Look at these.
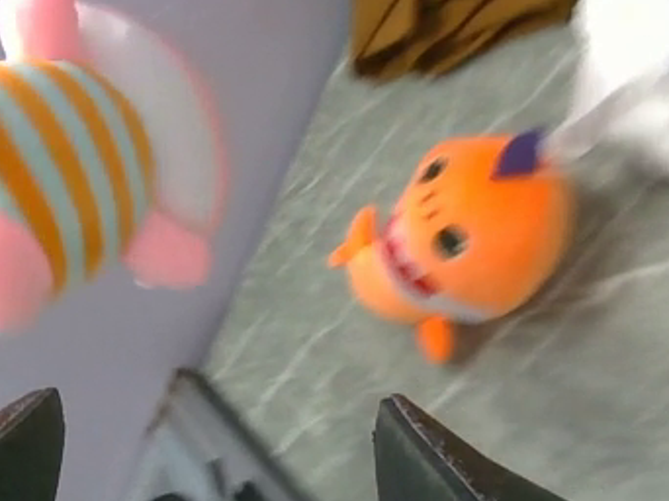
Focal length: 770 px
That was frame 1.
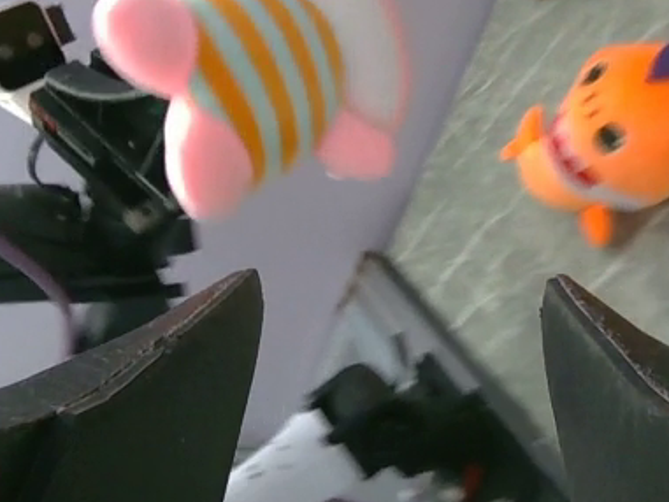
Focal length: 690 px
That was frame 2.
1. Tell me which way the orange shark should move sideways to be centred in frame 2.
left
